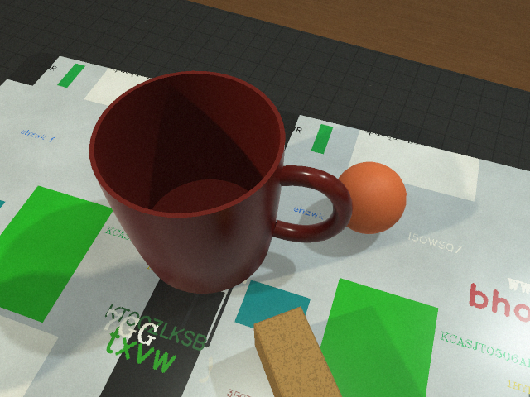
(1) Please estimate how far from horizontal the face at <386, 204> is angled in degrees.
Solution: 48
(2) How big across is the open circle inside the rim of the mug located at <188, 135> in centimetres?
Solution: 8.5
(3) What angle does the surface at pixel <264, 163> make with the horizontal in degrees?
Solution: 86
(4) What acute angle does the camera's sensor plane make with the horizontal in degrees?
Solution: 35
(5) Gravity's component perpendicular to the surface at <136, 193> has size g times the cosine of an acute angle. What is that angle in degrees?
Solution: 85
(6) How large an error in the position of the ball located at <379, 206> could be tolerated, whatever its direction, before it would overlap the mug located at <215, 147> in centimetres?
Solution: 1.4
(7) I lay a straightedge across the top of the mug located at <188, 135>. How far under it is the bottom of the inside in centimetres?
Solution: 8.3
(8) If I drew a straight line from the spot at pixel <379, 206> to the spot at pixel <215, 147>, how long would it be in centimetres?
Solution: 10.2
